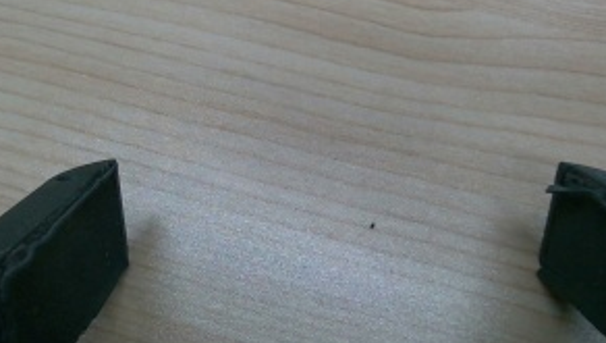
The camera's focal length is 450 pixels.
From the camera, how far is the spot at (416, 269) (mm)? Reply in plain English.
The distance from the camera to the spot at (416, 269) is 97 mm.
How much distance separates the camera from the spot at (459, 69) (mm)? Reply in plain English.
The distance from the camera to the spot at (459, 69) comes out to 119 mm.
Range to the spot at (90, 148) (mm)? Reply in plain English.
The estimated depth of the spot at (90, 148) from the camera is 108 mm.
